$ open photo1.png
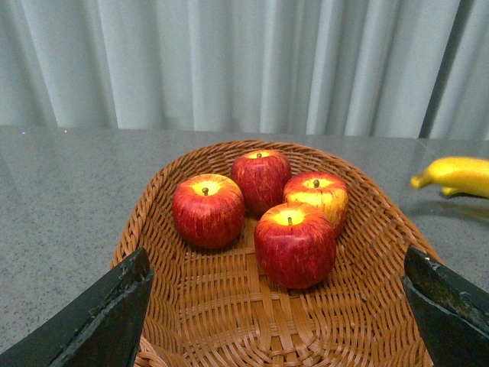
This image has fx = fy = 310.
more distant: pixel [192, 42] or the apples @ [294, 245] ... Pixel [192, 42]
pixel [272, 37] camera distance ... 22 inches
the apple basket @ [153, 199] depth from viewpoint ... 12 inches
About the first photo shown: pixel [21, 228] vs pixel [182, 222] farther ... Pixel [21, 228]
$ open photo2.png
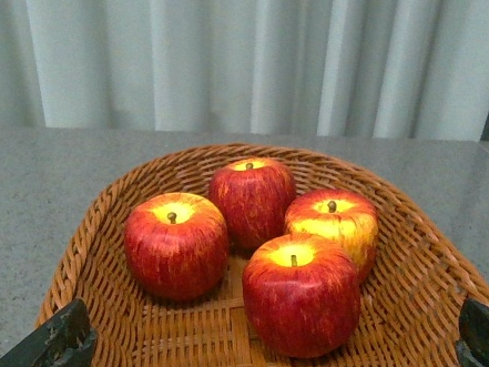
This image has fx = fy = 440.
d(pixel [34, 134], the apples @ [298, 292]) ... 21 inches
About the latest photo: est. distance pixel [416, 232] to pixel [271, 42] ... 15 inches
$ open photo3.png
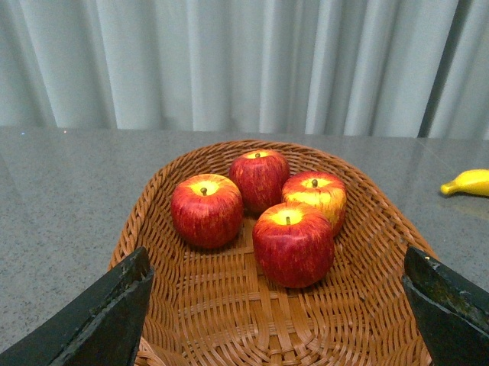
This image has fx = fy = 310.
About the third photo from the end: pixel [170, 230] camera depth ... 12 inches
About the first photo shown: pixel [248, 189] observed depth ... 13 inches
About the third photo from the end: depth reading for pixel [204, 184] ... 12 inches
